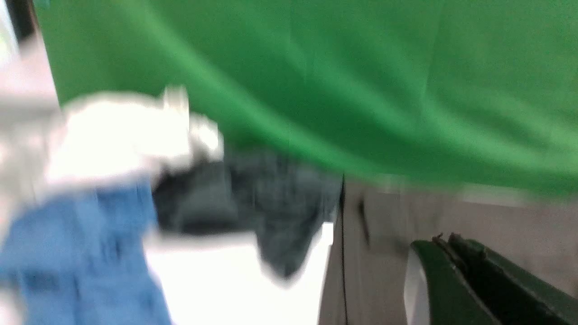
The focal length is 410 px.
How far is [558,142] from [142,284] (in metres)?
0.595

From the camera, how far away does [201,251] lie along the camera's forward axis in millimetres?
511

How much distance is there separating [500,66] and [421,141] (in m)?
0.139

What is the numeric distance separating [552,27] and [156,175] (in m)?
0.516

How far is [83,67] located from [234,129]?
22.4 cm

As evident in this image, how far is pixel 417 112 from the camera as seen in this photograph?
570 millimetres

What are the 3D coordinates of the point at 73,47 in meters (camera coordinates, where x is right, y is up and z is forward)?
(-0.294, 0.163, 0.554)

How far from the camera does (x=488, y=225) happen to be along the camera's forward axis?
60.0cm

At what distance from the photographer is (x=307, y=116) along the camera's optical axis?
0.574 m

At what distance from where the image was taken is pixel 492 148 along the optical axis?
605mm

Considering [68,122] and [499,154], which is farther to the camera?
[499,154]

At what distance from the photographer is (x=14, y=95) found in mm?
718

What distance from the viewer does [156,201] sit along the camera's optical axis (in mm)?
506

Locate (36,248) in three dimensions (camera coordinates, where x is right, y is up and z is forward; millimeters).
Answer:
(-259, -82, 418)

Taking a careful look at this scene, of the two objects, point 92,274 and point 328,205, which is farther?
point 328,205

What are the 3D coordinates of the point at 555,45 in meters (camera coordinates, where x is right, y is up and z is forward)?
(0.333, 0.153, 0.514)

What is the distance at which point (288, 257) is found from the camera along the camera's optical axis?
1.649ft

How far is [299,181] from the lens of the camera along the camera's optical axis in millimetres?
547

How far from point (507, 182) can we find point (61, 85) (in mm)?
688

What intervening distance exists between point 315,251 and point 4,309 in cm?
35.0

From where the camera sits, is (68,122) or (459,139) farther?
(459,139)
